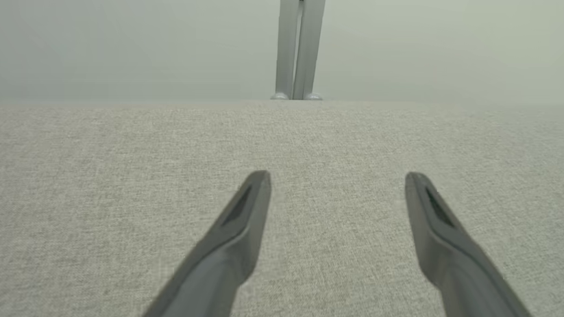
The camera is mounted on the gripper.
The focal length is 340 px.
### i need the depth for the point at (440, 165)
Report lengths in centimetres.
25.9cm.

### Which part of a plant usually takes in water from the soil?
The roots

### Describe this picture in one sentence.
Two grey gripper fingers reach over an empty, light grey textured surface, with a metal post standing at its far edge against a pale background.

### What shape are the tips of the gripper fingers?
The tips of the fingers are narrow and rounded.

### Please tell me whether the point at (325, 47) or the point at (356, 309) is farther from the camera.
The point at (325, 47).

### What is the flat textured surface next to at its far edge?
A metal post

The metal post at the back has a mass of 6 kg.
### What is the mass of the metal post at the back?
The metal post has a mass of 6 kg.

